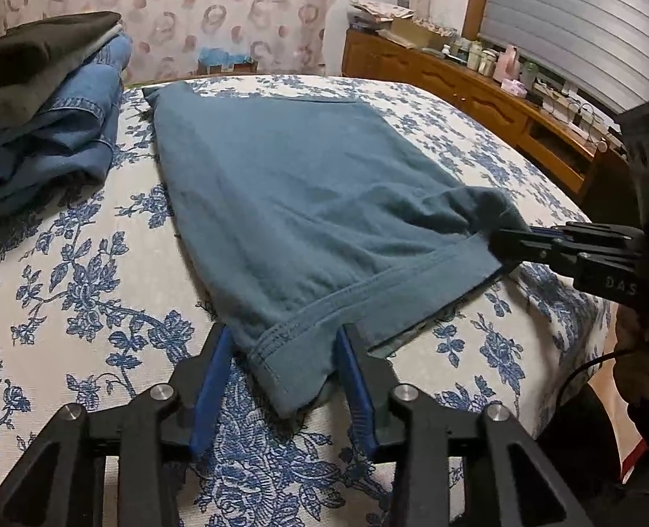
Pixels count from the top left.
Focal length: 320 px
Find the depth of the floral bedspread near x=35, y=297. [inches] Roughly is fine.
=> 4
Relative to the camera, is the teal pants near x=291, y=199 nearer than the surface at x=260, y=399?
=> no
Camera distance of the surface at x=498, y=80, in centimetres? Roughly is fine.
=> 132
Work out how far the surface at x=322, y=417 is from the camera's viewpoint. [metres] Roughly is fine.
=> 0.11
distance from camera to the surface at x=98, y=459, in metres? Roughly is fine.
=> 0.06
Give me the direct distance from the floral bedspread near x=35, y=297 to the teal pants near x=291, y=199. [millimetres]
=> 152
